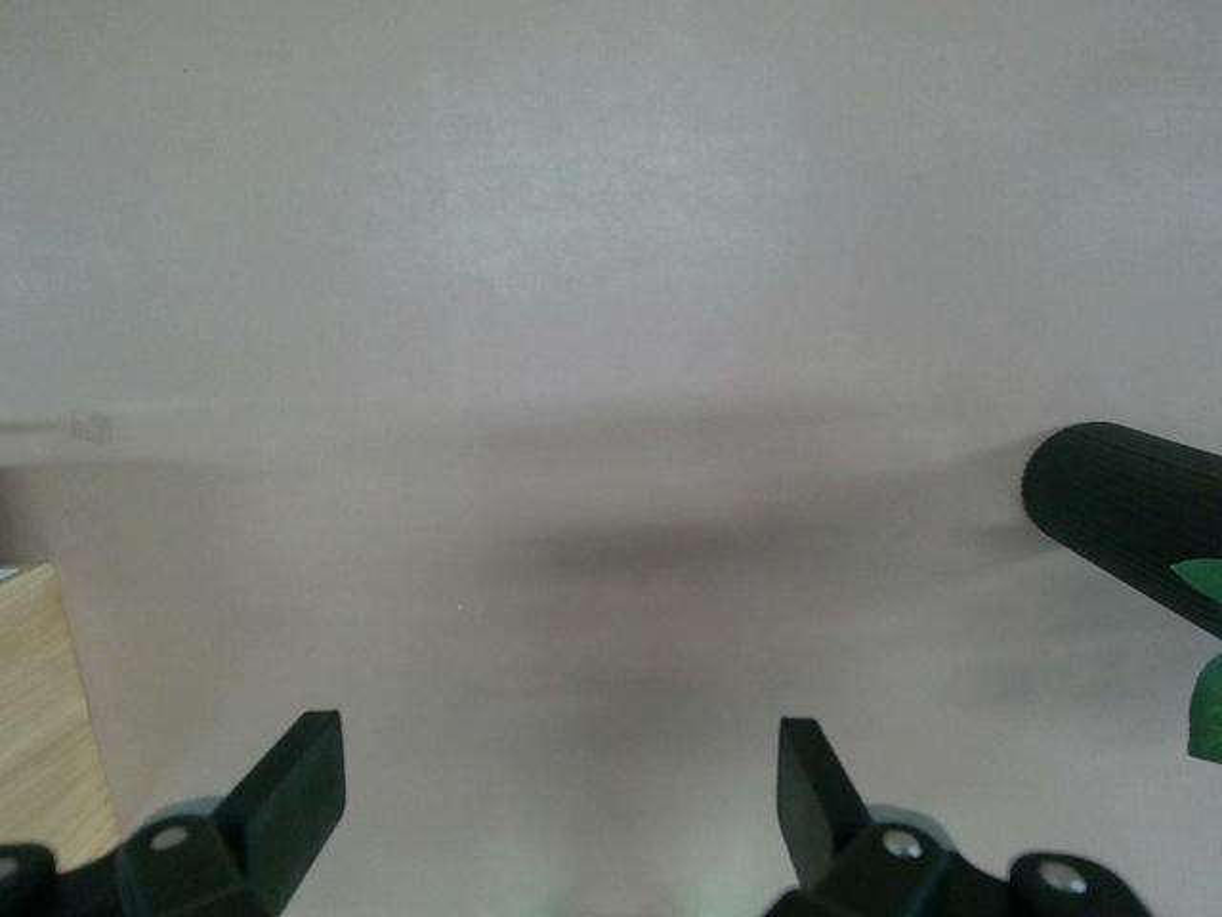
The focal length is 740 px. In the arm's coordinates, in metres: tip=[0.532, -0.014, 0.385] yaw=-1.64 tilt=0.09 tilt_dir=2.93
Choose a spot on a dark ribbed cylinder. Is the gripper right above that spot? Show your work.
Dark ribbed cylinder: at (1131, 497)
Going straight down, the gripper lands at: (602, 436)
Gap right in the image ≈ 0.317 m
Gap up in the image ≈ -0.020 m
Image right, in the arm's axes = (cos(yaw), sin(yaw)) = (cos(-1.64), sin(-1.64)) = (-0.069, -0.998)
Image up, in the arm's axes = (-sin(yaw), cos(yaw)) = (0.998, -0.069)
Move = gap right · image right + gap up · image up = 0.317 · (-0.069, -0.998) + (-0.020) · (0.998, -0.069) = (-0.042, -0.315) m
Goal = tip + move = (0.532, -0.014) + (-0.042, -0.315) = (0.490, -0.329) m
Distance to move = √((-0.042)² + (-0.315)²) = 0.318 m
Lined up (within 0.02 m)? 0.318 ≥ 0.02, so no
